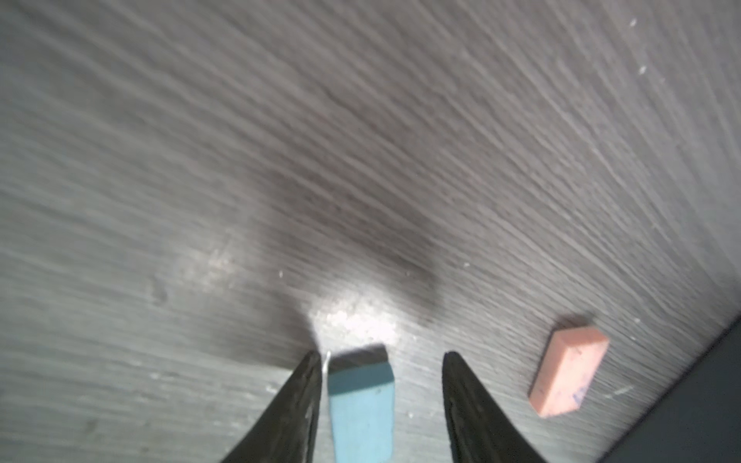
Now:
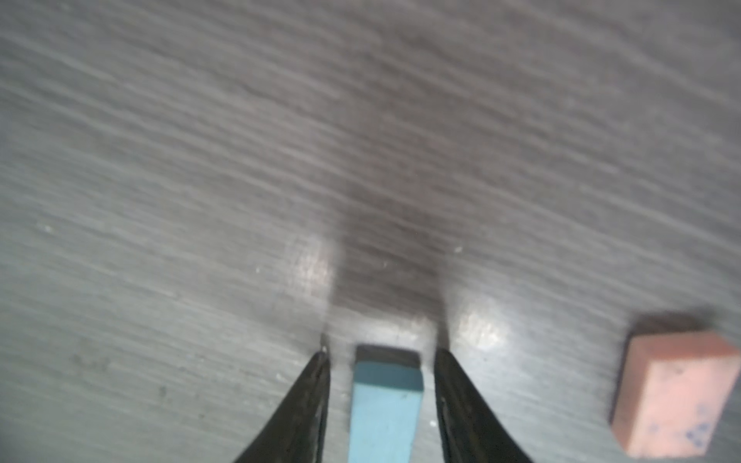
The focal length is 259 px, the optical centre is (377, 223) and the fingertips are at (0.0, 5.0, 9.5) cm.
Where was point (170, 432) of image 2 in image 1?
out of view
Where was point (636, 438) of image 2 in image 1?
[547, 403]
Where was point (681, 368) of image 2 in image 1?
[581, 351]
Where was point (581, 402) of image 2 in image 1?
[515, 382]
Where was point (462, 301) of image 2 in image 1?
[458, 306]
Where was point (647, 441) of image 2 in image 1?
[553, 404]
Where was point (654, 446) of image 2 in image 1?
[556, 406]
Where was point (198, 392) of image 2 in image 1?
[151, 420]
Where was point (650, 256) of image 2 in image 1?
[573, 276]
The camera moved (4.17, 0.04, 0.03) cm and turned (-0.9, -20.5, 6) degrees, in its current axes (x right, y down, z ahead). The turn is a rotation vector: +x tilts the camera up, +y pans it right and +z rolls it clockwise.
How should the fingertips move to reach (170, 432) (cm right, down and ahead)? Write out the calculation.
In image 1: out of view, so can't triangulate
Estimated depth ~ 11.9 cm
Right of the camera ~ -9.5 cm
Down from the camera ~ 9.1 cm
From the fingertips = (right, down, depth) - fingertips = (-9.5, 9.1, 11.9) - (0.0, 5.0, 9.5) = (-9.5, 4.1, 2.4) cm
If I closed now, would that point be between the fingertips? no
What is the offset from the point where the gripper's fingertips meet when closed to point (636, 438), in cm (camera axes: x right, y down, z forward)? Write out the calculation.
In image 1: (547, 403)
Lens distortion: small
Without the rotation = (547, 403) rotated by (0.9, 20.5, -6) degrees = (757, 441)
Parallax in x = 757 - 636 = 121 px
Pixels from centre = 757 - 377 = 380 px
Depth = (focal length * move right - pixels from centre * move ahead) / parallax = (259 * 4.17 - 380 * 0.03) / 121 = (1080.03 - 11.4) / 121 = 1068.63 / 121 = 8.8 cm
Right of the camera ~ 8.9 cm
Down from the camera ~ 6.9 cm
From the fingertips = (right, down, depth) - fingertips = (8.9, 6.9, 8.8) - (0.0, 5.0, 9.5) = (8.9, 1.9, -0.7) cm
If I closed now, would that point be between the fingertips? no
